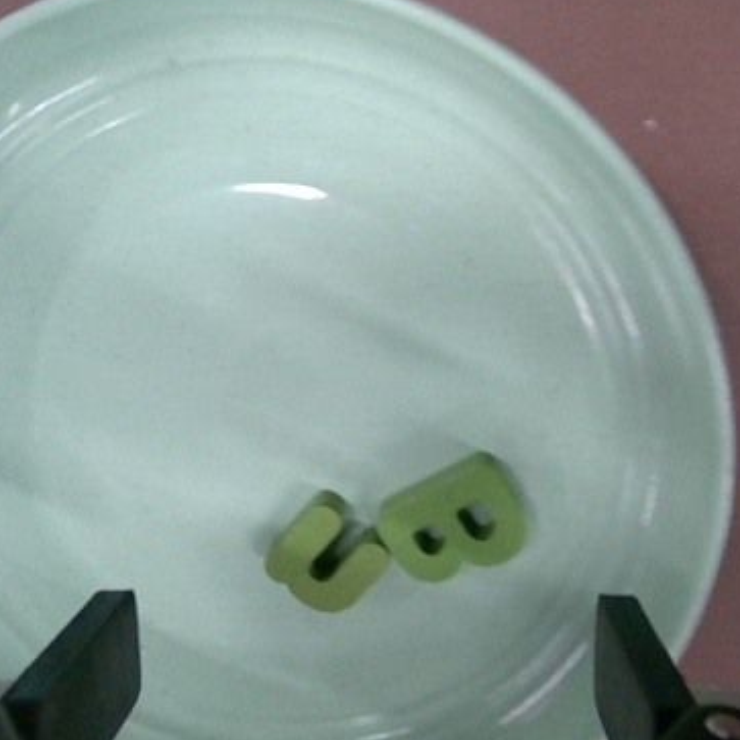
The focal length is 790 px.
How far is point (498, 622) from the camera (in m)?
0.193
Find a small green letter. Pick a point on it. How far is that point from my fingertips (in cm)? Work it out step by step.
Where the fingertips would meet: pixel (366, 639), depth ≈ 16.4 cm
Small green letter: pixel (453, 516), depth ≈ 18.1 cm
Ahead = object depth - fingertip depth = 18.1 - 16.4 = 1.7 cm
Right of the fingertips ≈ 1.9 cm
Down from the fingertips ≈ -2.2 cm
Straight-line distance = √(ahead² + right² + down²) = √(1.7² + 1.9² + (-2.2)²) = 3.4 cm
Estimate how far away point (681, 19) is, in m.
0.163
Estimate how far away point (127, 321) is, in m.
0.183
